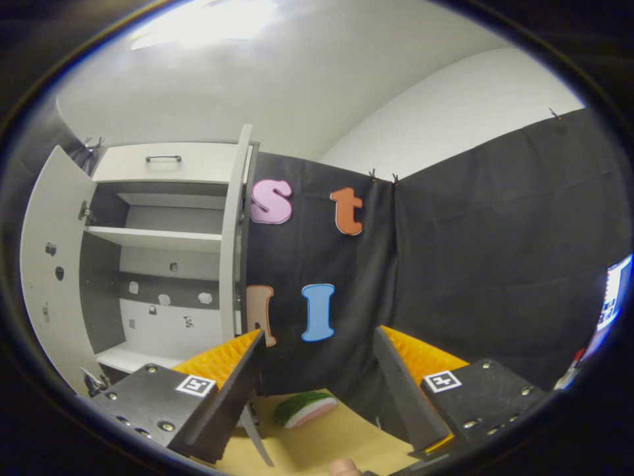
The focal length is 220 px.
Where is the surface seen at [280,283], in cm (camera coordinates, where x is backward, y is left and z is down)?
(-84.6, 15.2, 21.5)

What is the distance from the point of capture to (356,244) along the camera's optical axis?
40.51 inches

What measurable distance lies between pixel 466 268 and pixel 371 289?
46.3cm

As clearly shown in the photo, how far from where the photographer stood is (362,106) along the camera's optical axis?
160.6cm

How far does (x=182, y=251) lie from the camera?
658 millimetres

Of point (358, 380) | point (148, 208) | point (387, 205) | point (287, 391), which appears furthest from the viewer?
point (387, 205)

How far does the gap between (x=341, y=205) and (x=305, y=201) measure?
190 mm

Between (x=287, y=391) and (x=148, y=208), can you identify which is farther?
(x=287, y=391)

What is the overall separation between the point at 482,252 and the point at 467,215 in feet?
0.66

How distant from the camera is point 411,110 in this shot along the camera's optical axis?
4.090 feet

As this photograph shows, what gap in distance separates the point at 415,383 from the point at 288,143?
257.2 cm

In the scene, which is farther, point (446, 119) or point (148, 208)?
point (446, 119)

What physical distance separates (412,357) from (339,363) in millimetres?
977

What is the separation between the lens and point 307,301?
871mm

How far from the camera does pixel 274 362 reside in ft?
2.49

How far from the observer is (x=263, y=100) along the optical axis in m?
1.50

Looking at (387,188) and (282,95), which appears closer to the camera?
(387,188)

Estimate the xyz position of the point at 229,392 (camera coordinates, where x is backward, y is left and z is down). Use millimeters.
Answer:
(-67, 41, 80)

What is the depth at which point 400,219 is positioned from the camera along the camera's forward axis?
1.11m

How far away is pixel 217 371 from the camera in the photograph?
83mm

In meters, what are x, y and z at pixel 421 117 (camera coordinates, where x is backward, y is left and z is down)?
(-1.151, -0.743, -0.981)

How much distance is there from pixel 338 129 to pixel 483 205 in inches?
71.18

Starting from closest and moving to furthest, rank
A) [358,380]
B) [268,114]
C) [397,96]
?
1. [358,380]
2. [397,96]
3. [268,114]
